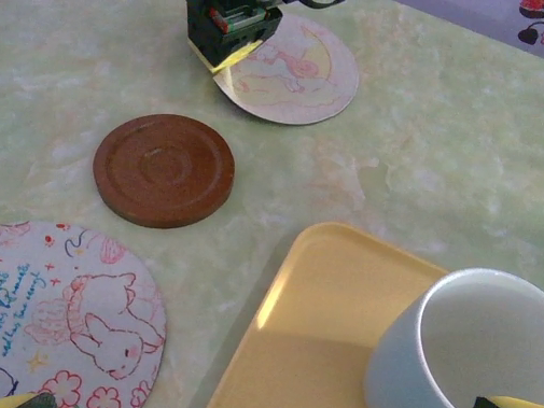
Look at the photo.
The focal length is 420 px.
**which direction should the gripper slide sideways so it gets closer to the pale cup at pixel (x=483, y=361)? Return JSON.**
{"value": "right"}

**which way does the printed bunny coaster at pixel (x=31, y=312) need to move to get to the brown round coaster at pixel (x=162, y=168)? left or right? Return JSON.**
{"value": "right"}

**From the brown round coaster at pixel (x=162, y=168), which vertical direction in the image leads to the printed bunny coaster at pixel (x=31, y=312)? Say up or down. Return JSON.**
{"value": "down"}

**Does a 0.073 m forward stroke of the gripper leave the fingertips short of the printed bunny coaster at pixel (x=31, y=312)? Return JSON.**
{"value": true}

